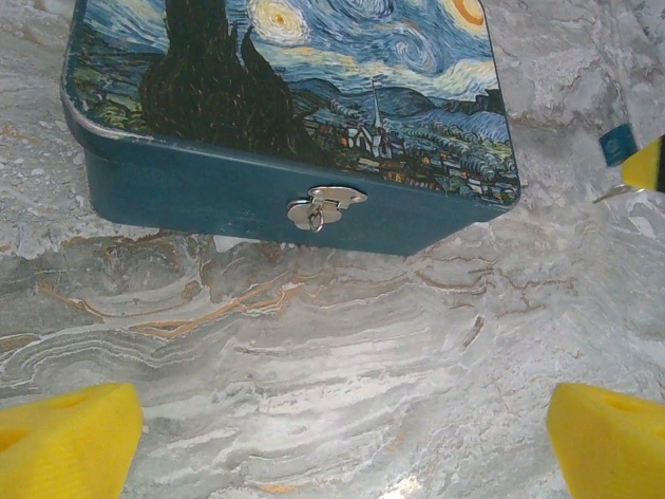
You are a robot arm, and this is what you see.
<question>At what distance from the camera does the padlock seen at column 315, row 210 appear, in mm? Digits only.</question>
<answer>165</answer>
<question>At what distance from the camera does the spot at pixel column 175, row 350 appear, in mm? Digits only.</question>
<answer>171</answer>
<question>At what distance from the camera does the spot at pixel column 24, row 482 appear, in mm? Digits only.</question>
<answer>62</answer>
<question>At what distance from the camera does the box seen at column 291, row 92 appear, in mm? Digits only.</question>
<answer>143</answer>
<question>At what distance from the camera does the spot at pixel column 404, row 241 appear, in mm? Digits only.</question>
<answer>211</answer>
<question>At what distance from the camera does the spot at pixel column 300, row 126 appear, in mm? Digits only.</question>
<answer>140</answer>
